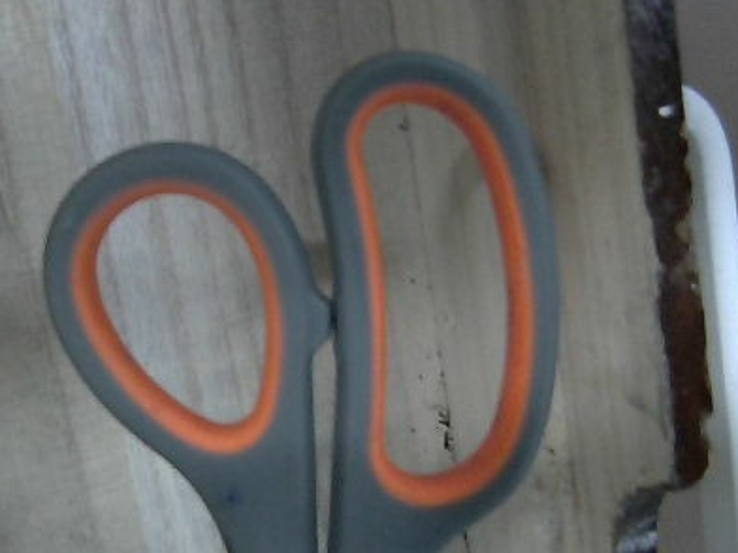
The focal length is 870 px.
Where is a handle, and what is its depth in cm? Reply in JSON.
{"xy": [396, 514], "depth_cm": 13.8}
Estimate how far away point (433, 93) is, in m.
0.134
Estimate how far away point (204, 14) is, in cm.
18.5
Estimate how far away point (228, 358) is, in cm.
19.7
